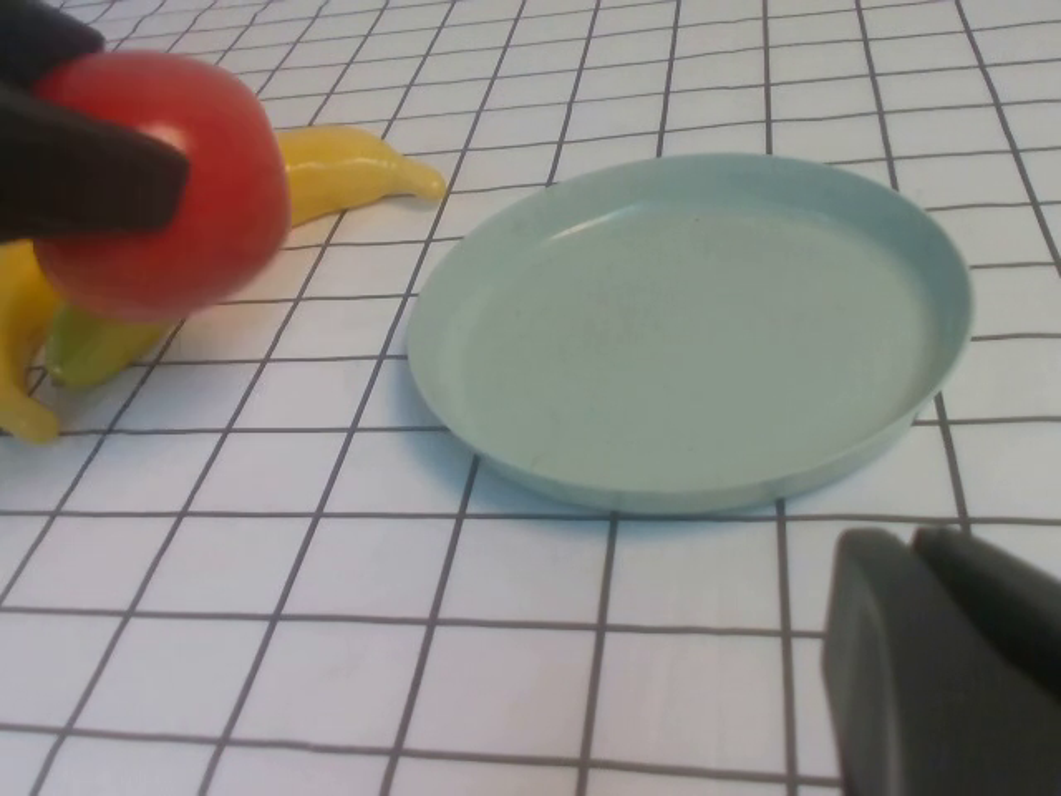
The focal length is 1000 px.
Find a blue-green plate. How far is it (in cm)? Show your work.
Position in the image: (697, 317)
Endpoints: (408, 334), (968, 334)
Apparent size = 968 − 408 = 560 px
Physical size ≈ 19.2 cm
Distance from the camera = focal length × physical size ÷ apparent size = 1000 × 19.2 ÷ 560 = 34.3 cm
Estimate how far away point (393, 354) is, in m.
0.40
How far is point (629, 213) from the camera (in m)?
0.42
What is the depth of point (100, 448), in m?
0.38
